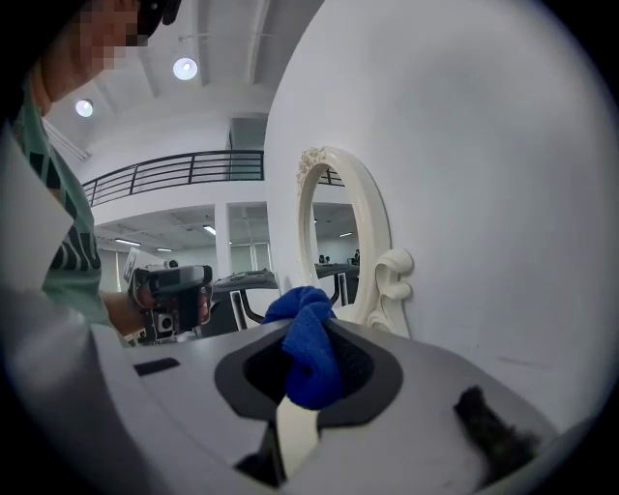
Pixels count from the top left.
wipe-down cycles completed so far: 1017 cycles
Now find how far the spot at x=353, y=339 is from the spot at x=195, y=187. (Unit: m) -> 3.53
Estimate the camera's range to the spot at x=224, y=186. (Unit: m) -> 2.57
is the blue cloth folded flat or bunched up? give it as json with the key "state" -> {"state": "bunched up"}
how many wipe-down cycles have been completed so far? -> 1017 cycles
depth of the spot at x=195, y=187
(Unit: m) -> 2.37
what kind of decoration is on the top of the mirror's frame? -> raised floral carving
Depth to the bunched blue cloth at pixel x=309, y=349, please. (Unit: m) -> 0.07
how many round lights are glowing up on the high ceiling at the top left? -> there are two round lights.
